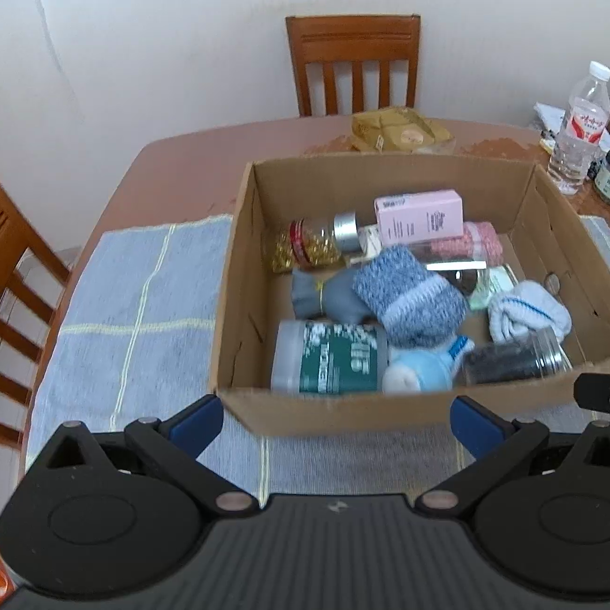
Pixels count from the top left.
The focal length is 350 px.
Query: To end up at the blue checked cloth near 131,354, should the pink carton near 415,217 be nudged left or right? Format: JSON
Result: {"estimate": "left"}
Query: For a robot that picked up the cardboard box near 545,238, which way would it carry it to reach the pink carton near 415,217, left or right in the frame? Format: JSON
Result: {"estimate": "left"}
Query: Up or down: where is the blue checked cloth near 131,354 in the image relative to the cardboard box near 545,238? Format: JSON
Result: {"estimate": "down"}
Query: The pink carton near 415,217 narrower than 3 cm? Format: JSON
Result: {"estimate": false}
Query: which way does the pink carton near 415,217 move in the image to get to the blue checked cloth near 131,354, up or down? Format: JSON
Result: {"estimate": "down"}
